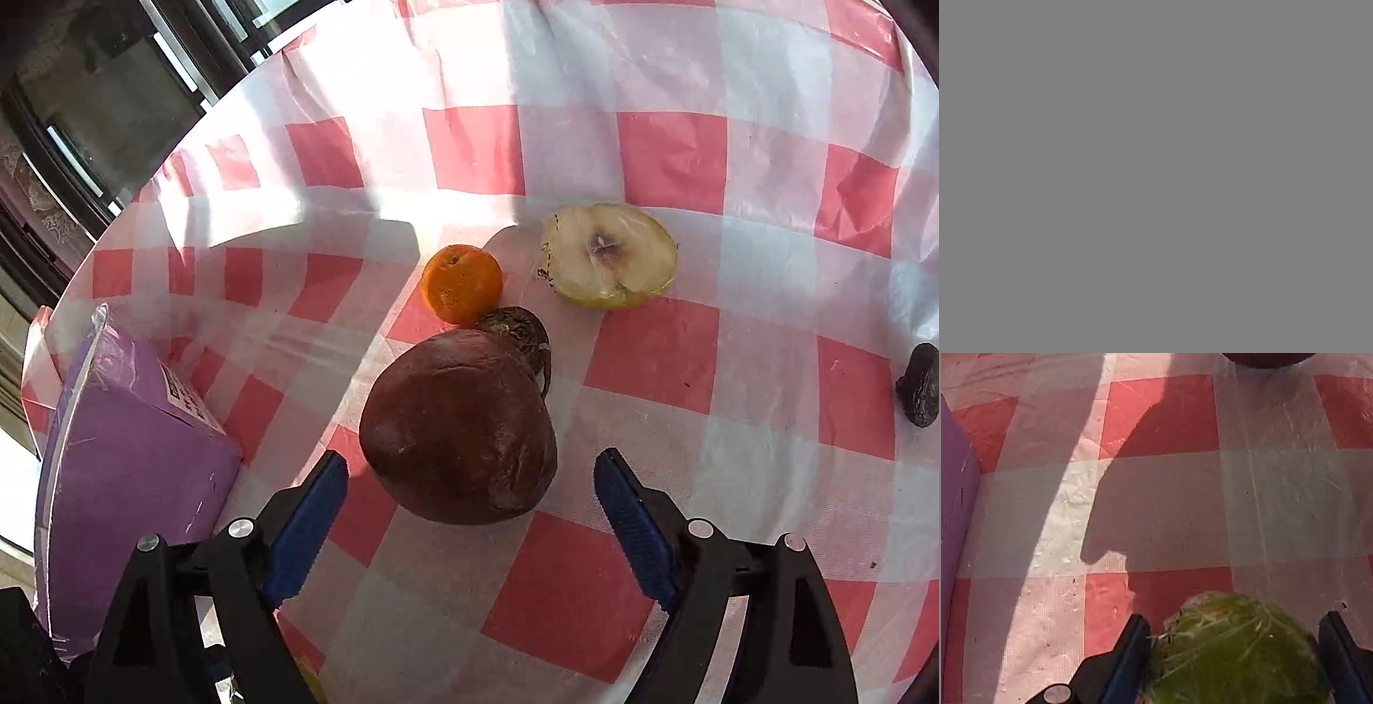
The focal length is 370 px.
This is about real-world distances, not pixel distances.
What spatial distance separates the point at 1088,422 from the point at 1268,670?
0.15m

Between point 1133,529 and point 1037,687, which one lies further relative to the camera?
point 1133,529

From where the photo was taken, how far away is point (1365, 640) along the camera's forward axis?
119 mm

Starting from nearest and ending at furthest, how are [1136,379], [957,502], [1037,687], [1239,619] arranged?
[1239,619], [1037,687], [957,502], [1136,379]

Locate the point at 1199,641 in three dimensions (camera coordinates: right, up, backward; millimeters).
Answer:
(11, -30, -95)

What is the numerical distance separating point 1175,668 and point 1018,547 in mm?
95

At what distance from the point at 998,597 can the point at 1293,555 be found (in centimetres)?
12.3

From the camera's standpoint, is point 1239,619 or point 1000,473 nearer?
point 1239,619

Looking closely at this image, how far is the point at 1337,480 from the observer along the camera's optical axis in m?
0.15

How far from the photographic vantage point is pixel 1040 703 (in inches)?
3.09

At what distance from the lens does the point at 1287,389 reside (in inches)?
7.14

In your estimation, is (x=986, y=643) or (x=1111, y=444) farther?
(x=1111, y=444)

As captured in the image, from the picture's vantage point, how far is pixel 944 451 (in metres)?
0.14

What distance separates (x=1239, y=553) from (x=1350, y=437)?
86 mm

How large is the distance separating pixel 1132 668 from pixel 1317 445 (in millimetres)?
130

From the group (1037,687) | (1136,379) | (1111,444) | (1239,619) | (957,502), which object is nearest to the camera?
(1239,619)

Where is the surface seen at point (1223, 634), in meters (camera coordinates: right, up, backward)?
(0.017, -0.028, -0.095)

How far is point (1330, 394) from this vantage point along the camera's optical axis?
177 mm

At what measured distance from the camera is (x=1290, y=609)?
0.13m

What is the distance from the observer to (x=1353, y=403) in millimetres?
173

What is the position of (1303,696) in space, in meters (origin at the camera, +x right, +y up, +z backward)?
(0.037, -0.045, -0.086)

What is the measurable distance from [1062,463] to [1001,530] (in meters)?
0.04

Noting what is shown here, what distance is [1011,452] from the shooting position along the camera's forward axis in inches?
7.23
